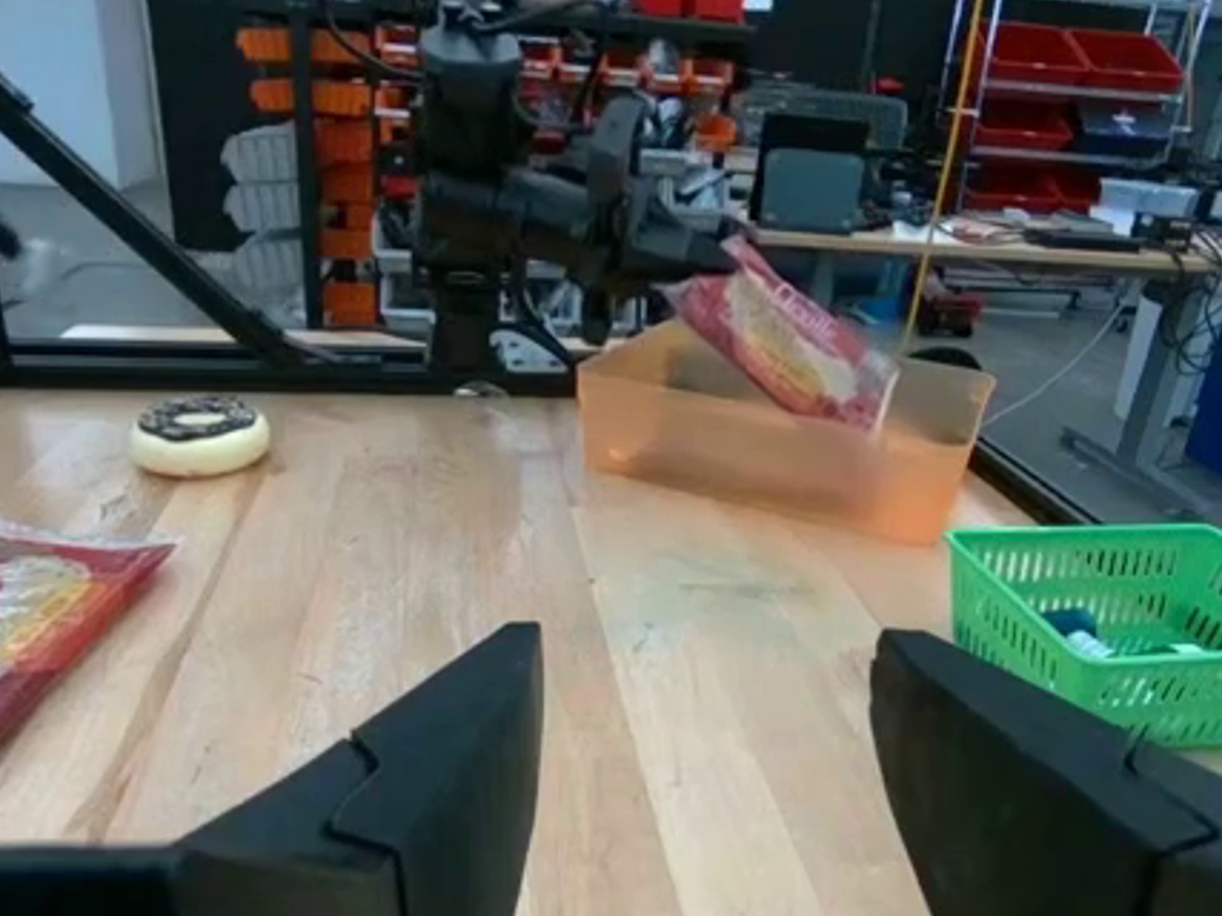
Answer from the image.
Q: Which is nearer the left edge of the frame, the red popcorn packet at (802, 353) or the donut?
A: the donut
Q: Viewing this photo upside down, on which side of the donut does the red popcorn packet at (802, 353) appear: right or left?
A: left
